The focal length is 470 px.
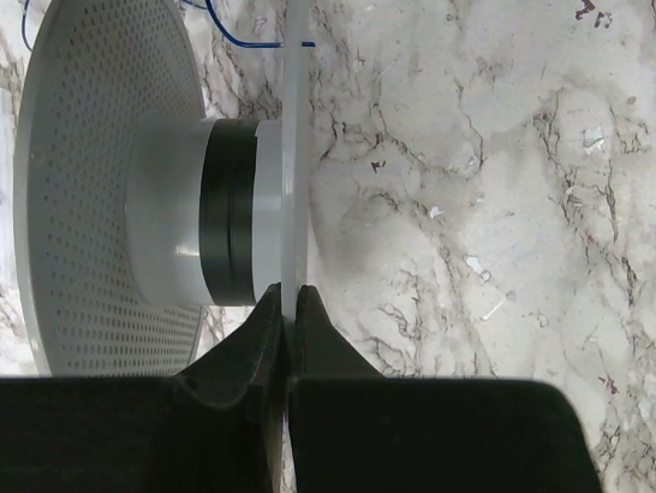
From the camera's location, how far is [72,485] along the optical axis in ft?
0.09

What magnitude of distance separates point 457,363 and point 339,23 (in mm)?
232

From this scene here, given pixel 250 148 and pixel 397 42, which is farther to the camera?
pixel 397 42

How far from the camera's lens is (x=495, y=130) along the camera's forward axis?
0.27m

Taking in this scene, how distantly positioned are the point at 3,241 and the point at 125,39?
34.2cm

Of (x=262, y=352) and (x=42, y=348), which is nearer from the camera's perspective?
(x=262, y=352)

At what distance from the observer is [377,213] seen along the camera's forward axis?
0.31 metres

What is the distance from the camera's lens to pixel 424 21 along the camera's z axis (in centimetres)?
26.6

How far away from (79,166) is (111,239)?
30mm

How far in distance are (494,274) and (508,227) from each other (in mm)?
31

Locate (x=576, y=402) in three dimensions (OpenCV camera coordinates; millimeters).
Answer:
(161, 101, 309)

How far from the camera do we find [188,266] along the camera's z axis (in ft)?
0.57

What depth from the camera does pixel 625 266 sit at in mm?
277

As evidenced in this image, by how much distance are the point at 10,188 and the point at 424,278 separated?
0.35 meters

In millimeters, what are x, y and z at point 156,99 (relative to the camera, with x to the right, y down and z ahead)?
(-68, -58, 183)

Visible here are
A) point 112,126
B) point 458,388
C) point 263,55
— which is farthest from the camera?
point 263,55

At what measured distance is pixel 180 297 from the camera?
0.603 feet

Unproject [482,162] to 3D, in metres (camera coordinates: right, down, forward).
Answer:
(0.092, -0.050, 0.281)

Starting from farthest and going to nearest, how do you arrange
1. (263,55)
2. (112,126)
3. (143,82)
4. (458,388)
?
(263,55) > (143,82) > (112,126) > (458,388)

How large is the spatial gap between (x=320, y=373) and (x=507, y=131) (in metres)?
0.24

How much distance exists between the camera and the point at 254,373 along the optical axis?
80 millimetres

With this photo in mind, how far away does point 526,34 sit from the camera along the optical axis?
255 millimetres
